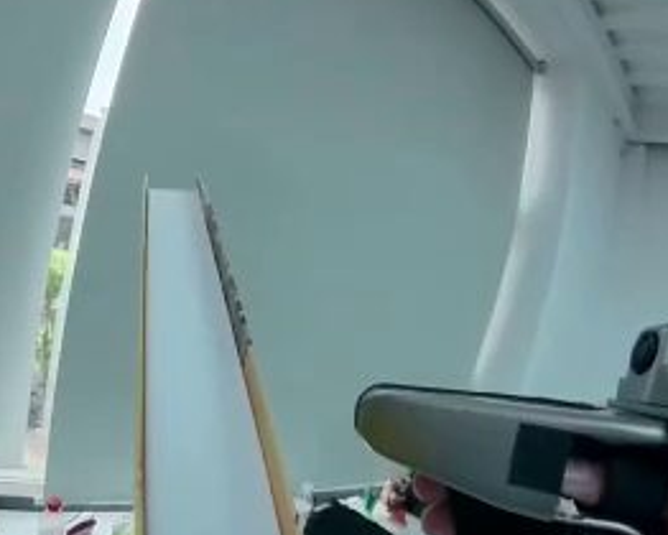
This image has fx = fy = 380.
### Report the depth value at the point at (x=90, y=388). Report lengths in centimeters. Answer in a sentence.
Looking through the camera, the point at (x=90, y=388) is about 70.1 cm away.

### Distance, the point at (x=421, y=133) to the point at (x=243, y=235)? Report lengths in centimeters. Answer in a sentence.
The distance of the point at (x=421, y=133) from the point at (x=243, y=235) is about 79.9 cm.

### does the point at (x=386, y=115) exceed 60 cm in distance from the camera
yep

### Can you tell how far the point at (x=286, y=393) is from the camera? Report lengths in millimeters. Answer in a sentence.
From the lens, the point at (x=286, y=393) is about 1091 mm away.

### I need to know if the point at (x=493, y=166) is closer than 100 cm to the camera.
nope

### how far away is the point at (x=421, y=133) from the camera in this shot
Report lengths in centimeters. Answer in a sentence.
The point at (x=421, y=133) appears at a camera distance of 142.1 cm.

